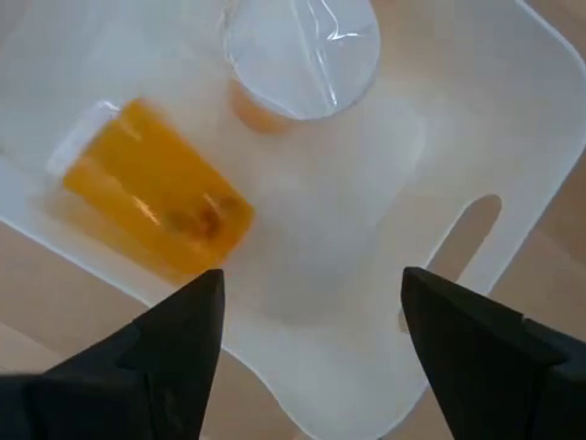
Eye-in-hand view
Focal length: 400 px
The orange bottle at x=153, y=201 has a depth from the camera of 17.1 cm.
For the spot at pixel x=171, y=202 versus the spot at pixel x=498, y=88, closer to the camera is the spot at pixel x=171, y=202.
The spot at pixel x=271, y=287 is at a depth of 19.0 cm.
